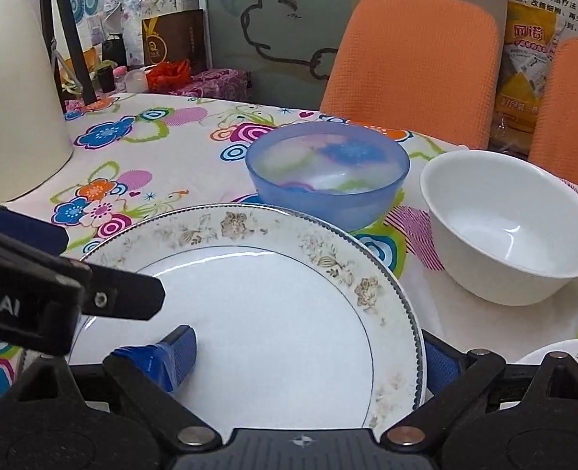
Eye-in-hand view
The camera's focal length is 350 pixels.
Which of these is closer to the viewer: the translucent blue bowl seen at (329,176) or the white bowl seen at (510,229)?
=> white bowl
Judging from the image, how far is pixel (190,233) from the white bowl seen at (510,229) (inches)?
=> 8.1
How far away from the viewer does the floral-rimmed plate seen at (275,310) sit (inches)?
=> 6.7
